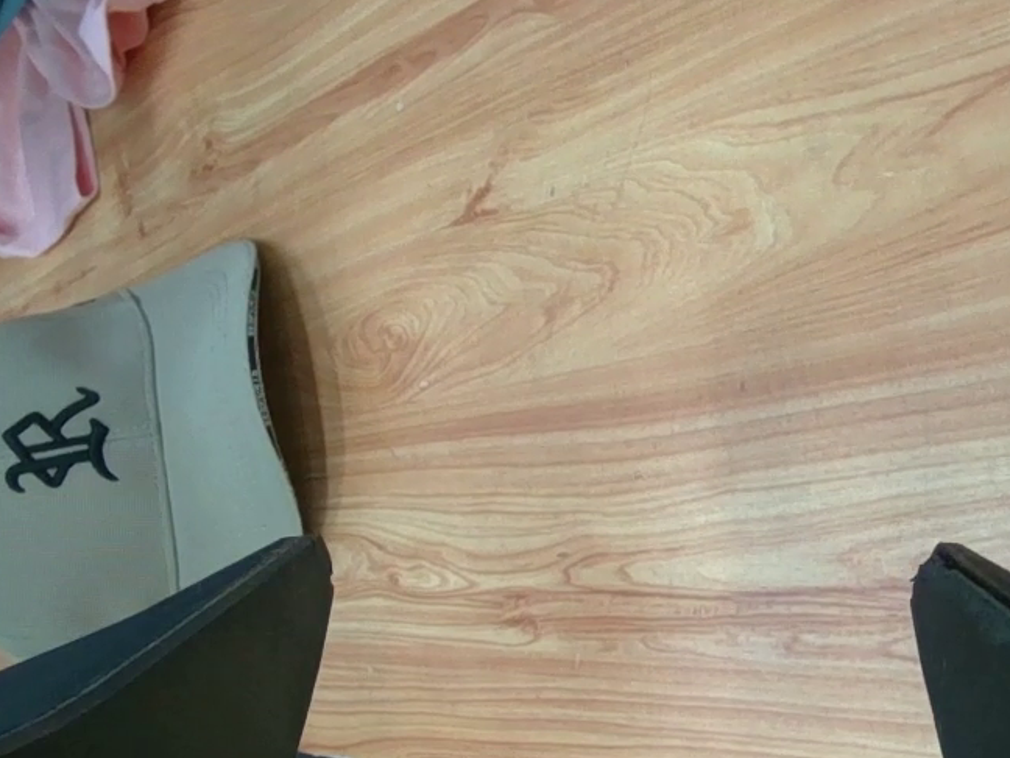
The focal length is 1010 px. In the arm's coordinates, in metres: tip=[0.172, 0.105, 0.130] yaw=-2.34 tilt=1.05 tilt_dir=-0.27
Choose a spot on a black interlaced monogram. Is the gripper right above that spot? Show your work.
Black interlaced monogram: at (61, 445)
Going straight down, the gripper lands at: (945, 509)
Error right in the picture ≈ -0.365 m
Error up in the picture ≈ 0.016 m
Picture right, in the arm's axes = (cos(yaw), sin(yaw)) = (cos(-2.34), sin(-2.34)) = (-0.696, -0.718)
Picture up, in the arm's axes = (-sin(yaw), cos(yaw)) = (0.718, -0.696)
Move = error right × picture right + error up × picture up = -0.365 × (-0.696, -0.718) + 0.016 × (0.718, -0.696) = (0.266, 0.251) m
New position = tip + move = (0.172, 0.105) + (0.266, 0.251) = (0.438, 0.356) m
Distance to move = √(0.266² + 0.251²) = 0.366 m
Lined up (within 0.02 m)? 0.366 ≥ 0.02, so no
